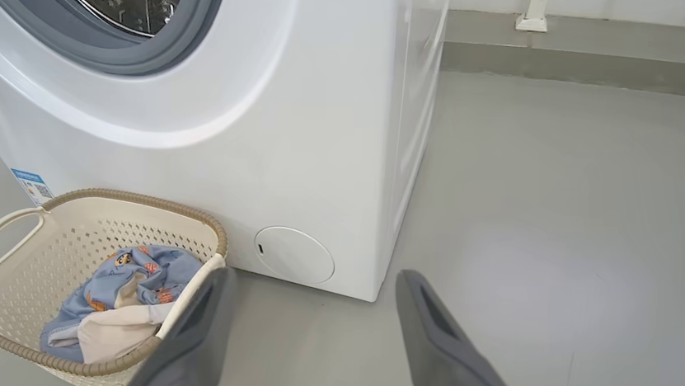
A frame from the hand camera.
Okay, the spot at pixel x=517, y=152 versus the spot at pixel x=4, y=253: which one's closer to the camera?
1. the spot at pixel x=4, y=253
2. the spot at pixel x=517, y=152
-> 1. the spot at pixel x=4, y=253
Depth-wise, which is further back, the spot at pixel x=520, y=78 or the spot at pixel x=86, y=185?
1. the spot at pixel x=86, y=185
2. the spot at pixel x=520, y=78
-> 2. the spot at pixel x=520, y=78
does the spot at pixel x=343, y=69 exceed 0.77 m in distance from the camera
1. Yes
2. No
-> 2. No
